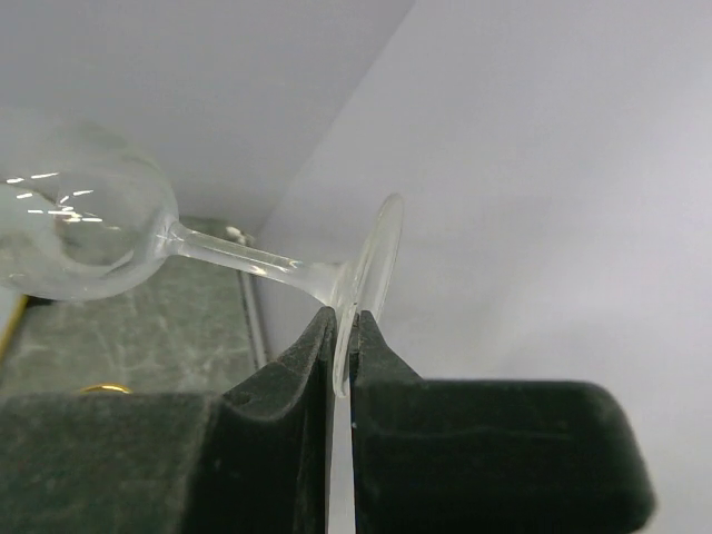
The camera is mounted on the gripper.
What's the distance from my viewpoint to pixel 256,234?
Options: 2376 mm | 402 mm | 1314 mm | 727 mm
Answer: 727 mm
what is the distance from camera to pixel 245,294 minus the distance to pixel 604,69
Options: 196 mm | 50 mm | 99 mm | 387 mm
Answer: 387 mm
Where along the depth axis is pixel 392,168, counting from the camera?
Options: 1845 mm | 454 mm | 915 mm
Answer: 454 mm
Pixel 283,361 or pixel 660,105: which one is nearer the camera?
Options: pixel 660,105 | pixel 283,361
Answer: pixel 283,361
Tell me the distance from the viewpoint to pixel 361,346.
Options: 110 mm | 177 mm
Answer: 110 mm
